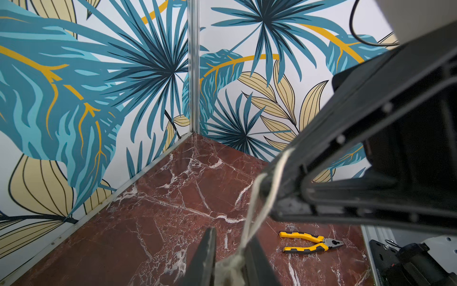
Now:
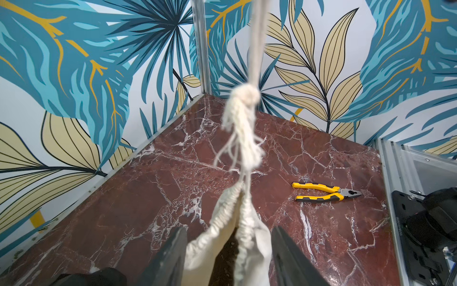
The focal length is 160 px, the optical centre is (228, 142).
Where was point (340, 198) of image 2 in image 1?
[325, 249]
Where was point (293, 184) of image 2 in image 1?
[281, 234]
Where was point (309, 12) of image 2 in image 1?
[290, 77]
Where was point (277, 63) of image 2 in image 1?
[262, 113]
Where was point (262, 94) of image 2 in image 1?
[248, 138]
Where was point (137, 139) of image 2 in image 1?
[118, 180]
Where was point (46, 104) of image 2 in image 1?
[26, 146]
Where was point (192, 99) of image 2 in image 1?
[180, 137]
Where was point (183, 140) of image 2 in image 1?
[169, 182]
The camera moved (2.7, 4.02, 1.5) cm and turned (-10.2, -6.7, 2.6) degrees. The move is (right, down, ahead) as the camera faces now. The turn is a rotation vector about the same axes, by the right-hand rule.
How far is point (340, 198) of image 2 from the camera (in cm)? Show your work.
Same point in image 1: (325, 249)
Lens distortion: small, but non-square pixels can throw off triangulation
Depth by eye: about 41.8 cm
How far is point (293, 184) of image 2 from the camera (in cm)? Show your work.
Same point in image 1: (281, 234)
Lens distortion: small, but non-square pixels can throw off triangulation
Depth by eye: about 44.5 cm
